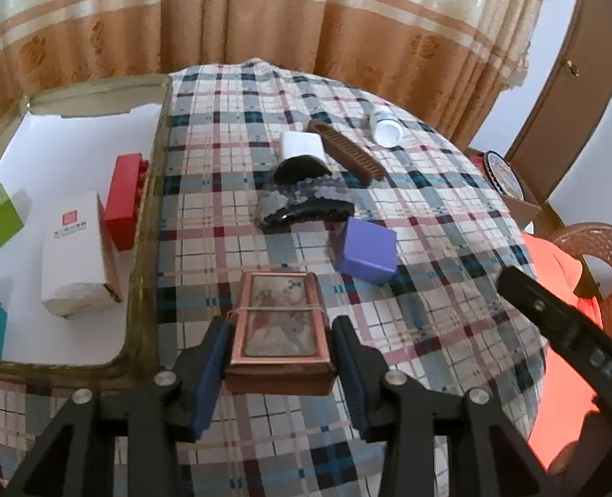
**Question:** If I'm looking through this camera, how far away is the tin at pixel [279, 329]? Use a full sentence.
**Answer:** The camera sees the tin at pixel [279, 329] at a depth of 11.0 centimetres.

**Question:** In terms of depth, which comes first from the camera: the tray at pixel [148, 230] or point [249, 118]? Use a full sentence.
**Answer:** In this photo, of the tray at pixel [148, 230] and point [249, 118], the one closer to the camera is the tray at pixel [148, 230].

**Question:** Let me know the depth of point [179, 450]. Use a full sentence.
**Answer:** The range from the camera to point [179, 450] is 10.6 centimetres.

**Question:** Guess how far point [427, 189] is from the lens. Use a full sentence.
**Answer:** In camera coordinates, point [427, 189] has a depth of 27.3 centimetres.

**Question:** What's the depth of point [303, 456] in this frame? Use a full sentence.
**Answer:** Along the camera's viewing axis, point [303, 456] is 11.9 centimetres out.

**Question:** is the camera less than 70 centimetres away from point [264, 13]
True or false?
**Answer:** true

